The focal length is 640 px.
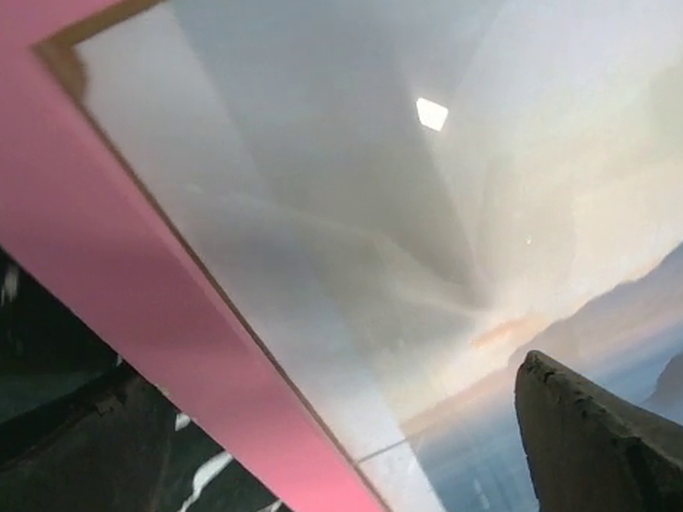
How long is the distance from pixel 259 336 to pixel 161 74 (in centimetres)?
6.0

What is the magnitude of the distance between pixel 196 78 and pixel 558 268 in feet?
0.323

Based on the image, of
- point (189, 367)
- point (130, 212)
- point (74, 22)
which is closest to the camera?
point (74, 22)

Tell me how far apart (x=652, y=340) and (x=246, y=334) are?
130 mm

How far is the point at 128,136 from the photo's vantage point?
99 mm

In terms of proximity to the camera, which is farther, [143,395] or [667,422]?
[143,395]

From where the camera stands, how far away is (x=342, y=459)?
0.577ft

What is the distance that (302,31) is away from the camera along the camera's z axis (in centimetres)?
9.7

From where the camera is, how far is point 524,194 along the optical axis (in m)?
0.134

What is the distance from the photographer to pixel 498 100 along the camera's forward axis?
11.6 cm

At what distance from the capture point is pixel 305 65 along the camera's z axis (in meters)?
0.101

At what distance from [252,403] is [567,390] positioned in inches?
2.80

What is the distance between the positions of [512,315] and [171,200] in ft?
0.302

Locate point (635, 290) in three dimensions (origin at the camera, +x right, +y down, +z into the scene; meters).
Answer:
(0.080, 0.009, 0.171)

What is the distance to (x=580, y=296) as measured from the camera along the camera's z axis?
16.5 cm

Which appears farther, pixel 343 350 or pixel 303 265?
pixel 343 350

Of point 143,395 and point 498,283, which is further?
point 498,283

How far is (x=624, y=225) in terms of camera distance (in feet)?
0.496

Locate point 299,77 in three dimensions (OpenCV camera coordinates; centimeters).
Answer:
(-0.7, -2.8, 10.2)

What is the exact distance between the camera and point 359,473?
184 millimetres

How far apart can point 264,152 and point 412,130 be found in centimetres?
2.7

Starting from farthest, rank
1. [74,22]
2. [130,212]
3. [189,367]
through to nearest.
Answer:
[189,367]
[130,212]
[74,22]

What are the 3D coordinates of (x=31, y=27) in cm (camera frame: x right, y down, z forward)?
(-4.1, -3.0, 8.5)
